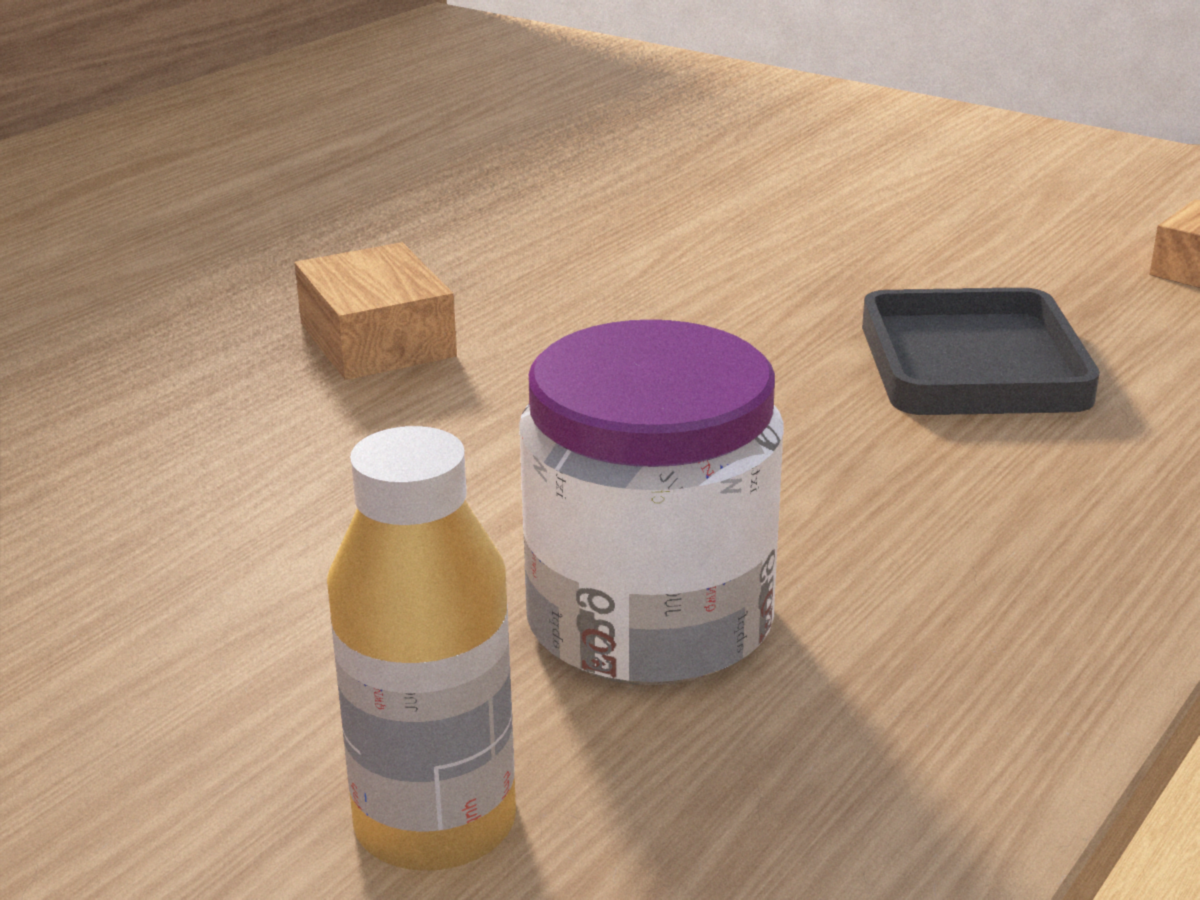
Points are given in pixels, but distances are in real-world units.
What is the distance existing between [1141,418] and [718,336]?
0.820ft

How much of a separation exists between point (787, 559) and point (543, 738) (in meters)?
0.136

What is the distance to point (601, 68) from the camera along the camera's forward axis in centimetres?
117.8

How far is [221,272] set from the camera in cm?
86.2

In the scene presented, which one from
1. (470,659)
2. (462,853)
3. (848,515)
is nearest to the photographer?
(470,659)

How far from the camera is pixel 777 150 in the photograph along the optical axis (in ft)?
3.351

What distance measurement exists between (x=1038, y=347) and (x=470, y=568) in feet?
1.353

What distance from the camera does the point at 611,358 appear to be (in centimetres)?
54.4

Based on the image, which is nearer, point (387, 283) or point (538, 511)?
point (538, 511)

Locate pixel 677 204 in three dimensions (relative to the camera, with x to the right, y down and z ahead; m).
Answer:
(0.044, -0.140, 0.942)

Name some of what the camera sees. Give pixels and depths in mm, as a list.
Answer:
- block (376, 310): 743 mm
- jar (650, 499): 511 mm

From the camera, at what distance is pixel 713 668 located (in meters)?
0.548

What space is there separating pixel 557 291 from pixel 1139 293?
292 millimetres

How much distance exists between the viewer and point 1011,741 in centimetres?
52.6

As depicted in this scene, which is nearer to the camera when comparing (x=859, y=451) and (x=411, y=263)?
(x=859, y=451)

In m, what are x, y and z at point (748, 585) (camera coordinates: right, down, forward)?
(0.049, 0.044, 0.542)

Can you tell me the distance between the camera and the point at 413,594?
43.5 cm

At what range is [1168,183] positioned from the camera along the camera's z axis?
96.5 cm
